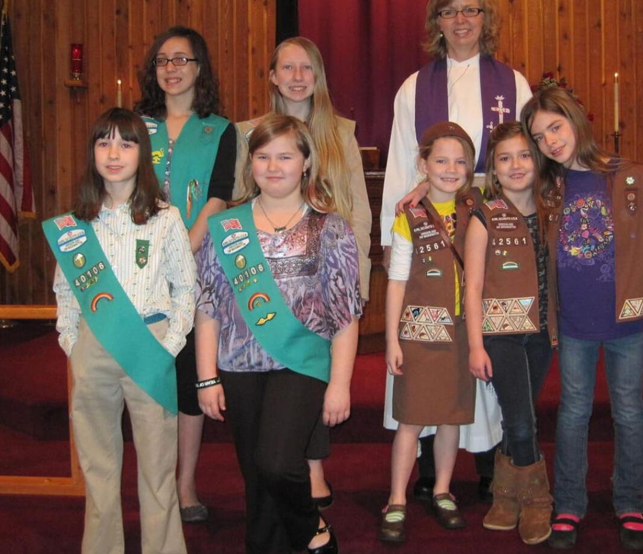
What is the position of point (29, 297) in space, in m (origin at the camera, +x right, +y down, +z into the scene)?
(-2.64, 0.19, 6.89)

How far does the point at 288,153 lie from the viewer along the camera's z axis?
2.17m

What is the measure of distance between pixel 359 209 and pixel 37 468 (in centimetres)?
186

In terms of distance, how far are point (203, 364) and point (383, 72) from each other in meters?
4.48

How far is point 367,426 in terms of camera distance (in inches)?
142

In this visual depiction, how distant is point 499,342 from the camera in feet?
7.92

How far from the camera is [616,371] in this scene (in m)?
2.40

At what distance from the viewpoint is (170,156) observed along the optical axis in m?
2.57

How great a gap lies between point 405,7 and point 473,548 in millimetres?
4719

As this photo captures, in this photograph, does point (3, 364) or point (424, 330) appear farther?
point (3, 364)

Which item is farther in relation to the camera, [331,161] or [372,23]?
[372,23]

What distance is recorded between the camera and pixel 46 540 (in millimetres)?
2587

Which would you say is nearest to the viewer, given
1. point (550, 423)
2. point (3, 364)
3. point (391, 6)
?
point (550, 423)

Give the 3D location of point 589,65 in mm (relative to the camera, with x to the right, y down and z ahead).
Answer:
(2316, -1827, 6469)

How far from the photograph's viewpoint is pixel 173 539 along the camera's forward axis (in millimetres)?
2213

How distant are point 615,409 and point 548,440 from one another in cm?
117

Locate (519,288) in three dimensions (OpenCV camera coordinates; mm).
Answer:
(628, 35, 2391)

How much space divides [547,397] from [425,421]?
1.44m

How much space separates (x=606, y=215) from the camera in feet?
7.79

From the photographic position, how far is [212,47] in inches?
262

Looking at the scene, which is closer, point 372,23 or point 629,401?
point 629,401

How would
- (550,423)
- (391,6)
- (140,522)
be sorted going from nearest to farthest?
(140,522) < (550,423) < (391,6)

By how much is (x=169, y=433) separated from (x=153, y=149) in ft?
3.16
